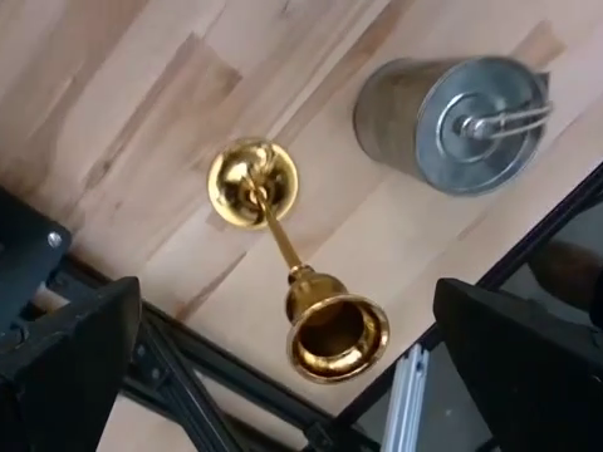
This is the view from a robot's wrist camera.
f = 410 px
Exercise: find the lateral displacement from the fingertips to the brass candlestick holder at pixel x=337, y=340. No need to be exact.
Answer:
Roughly 2 cm to the right.
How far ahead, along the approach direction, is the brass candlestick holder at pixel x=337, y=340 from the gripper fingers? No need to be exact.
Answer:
About 2 cm along the axis.
